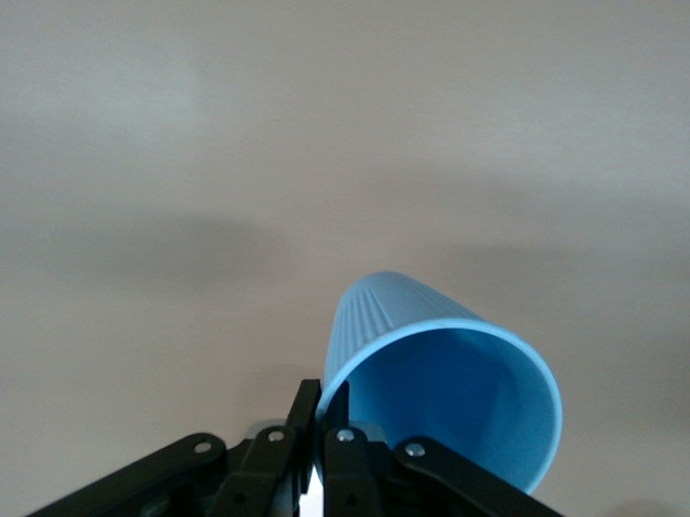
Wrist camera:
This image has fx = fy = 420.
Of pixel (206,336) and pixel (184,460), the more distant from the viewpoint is pixel (206,336).
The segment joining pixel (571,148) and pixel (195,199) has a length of 35.9 cm.
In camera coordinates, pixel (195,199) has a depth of 39.0 cm.
